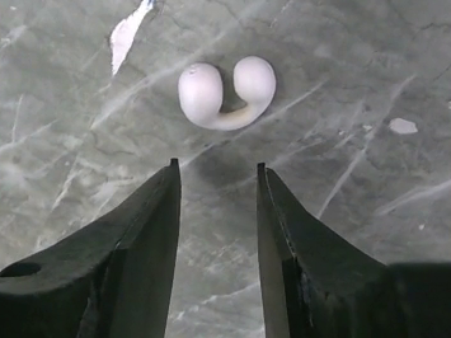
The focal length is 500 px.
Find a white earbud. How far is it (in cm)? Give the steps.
Pixel: (254, 78)
Endpoints: (181, 101), (275, 88)
Size in the image = sqrt((275 - 181)^2 + (101 - 88)^2) = 95 px
Real size ≈ 2.8 cm
Distance = focal length * real size / size in the image = 500 * 2.8 / 95 = 14.7 cm
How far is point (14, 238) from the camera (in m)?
0.186
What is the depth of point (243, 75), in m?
0.145
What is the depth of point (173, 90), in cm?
15.4
